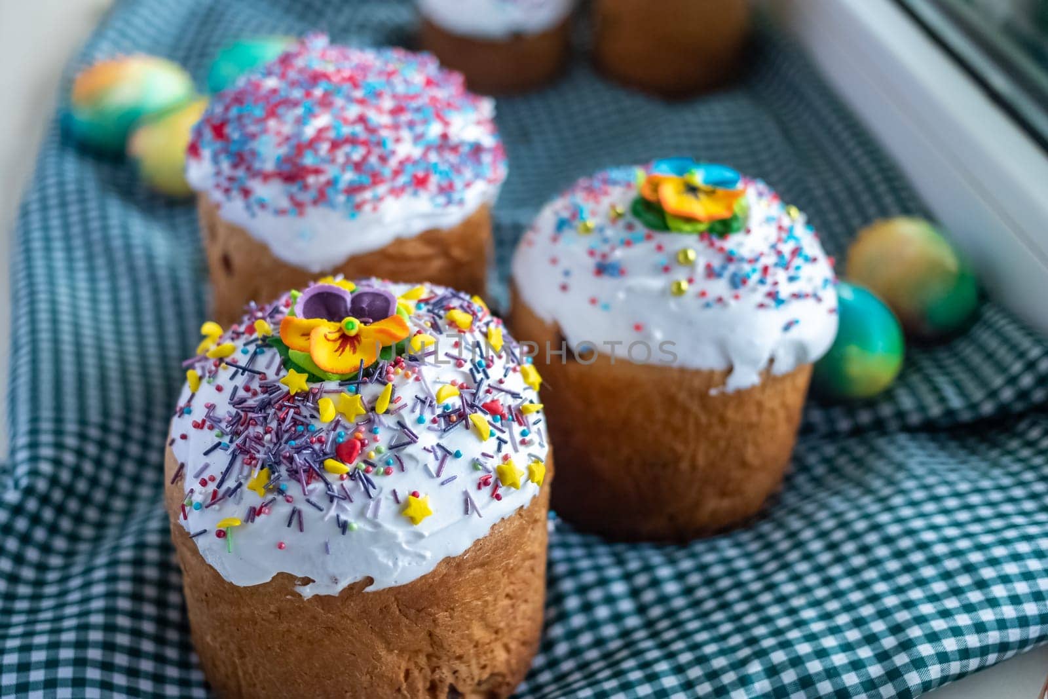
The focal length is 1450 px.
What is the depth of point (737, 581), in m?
0.485
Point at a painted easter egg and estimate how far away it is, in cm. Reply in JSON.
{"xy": [123, 99], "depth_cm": 65.7}
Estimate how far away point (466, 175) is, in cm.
51.2
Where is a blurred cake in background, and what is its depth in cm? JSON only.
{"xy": [344, 174], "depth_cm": 49.4}
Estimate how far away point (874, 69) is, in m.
0.621
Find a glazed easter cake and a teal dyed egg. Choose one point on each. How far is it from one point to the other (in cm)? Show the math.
Glazed easter cake: at (673, 340), depth ~ 45.8 cm
Teal dyed egg: at (915, 276), depth ~ 54.2 cm
Gap in the image plane ~ 10.2 cm
Depth gap = 54.2 - 45.8 = 8.4 cm
Total distance = sqrt(gap in the image plane**2 + depth gap**2) = sqrt(10.2**2 + 8.4**2) = 13.2 cm
